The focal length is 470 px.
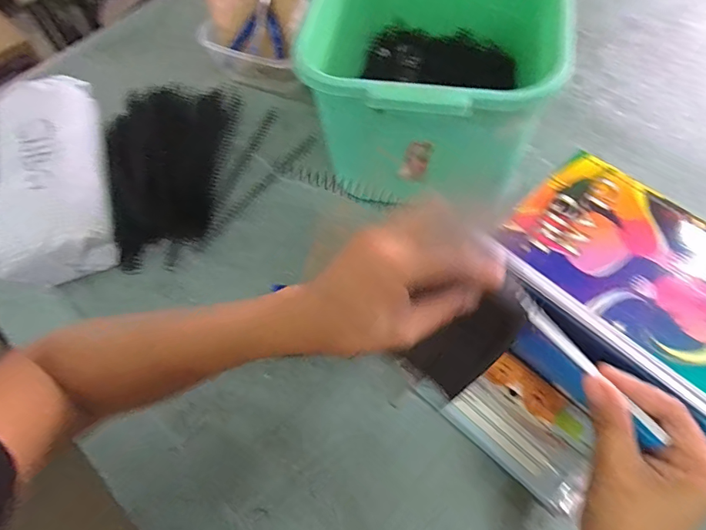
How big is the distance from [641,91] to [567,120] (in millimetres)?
118

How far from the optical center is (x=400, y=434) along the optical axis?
0.431 metres

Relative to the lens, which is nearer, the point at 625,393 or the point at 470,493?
the point at 625,393

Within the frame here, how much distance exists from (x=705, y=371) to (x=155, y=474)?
0.470m

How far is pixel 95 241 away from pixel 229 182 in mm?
167

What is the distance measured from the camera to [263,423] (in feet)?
1.487

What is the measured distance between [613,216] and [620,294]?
78 mm

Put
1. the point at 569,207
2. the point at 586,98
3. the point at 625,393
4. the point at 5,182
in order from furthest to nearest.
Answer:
the point at 586,98
the point at 5,182
the point at 569,207
the point at 625,393

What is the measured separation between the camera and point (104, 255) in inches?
20.81

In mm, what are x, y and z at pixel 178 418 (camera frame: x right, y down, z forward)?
(-169, 149, 462)

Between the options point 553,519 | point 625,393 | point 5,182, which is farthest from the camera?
point 5,182

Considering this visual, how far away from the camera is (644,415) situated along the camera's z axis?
25.2 centimetres

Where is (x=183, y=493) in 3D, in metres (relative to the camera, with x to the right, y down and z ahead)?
(-0.153, 0.207, 0.431)

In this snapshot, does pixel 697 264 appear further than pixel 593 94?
No

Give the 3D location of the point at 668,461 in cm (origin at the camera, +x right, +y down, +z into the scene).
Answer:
(16.8, 10.5, 24.3)

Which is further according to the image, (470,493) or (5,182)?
(5,182)

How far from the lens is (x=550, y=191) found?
0.430 m

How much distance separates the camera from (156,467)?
17.38 inches

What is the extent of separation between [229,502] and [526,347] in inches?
11.71

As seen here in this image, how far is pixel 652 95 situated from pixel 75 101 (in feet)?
2.454

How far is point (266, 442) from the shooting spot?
17.56 inches

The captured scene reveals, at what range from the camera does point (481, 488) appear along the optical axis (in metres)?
0.403

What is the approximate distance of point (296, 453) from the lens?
43.9 centimetres
